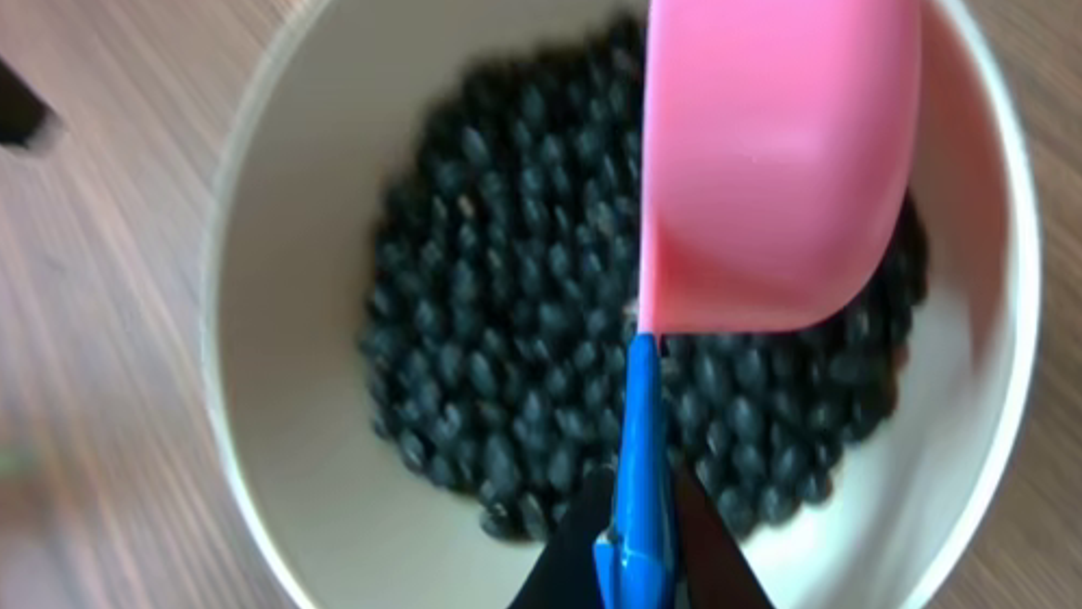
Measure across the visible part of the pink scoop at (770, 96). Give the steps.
Actual span: about 3.7 cm
Edges: (647, 93), (916, 100)
Apparent span = sqrt((916 - 647)^2 + (100 - 93)^2) = 269 px
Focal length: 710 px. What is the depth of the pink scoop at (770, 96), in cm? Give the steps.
Distance from the camera = focal length * actual span / apparent span = 710 * 3.7 / 269 = 9.8 cm
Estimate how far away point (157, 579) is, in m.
0.30
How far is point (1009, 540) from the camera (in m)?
0.18
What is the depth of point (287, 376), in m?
0.17
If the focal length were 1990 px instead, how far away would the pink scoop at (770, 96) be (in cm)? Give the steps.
Distance from the camera = focal length * actual span / apparent span = 1990 * 3.7 / 269 = 27.4 cm
